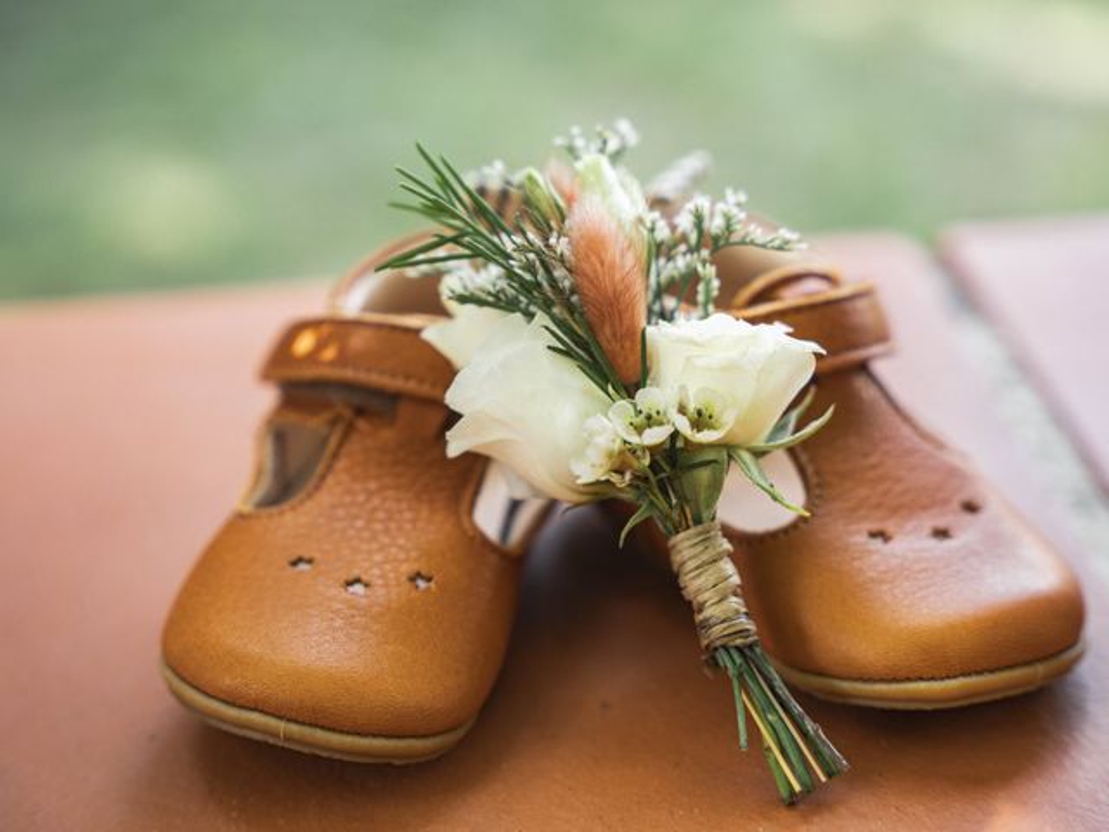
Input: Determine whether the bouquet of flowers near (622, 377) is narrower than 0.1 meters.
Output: Yes
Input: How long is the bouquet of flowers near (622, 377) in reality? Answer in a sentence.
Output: In real life, the bouquet of flowers near (622, 377) is about 0.113 meters long.
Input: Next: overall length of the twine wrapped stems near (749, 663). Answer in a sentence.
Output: In the real world, the longest dimension of the twine wrapped stems near (749, 663) is about 0.047 meters.
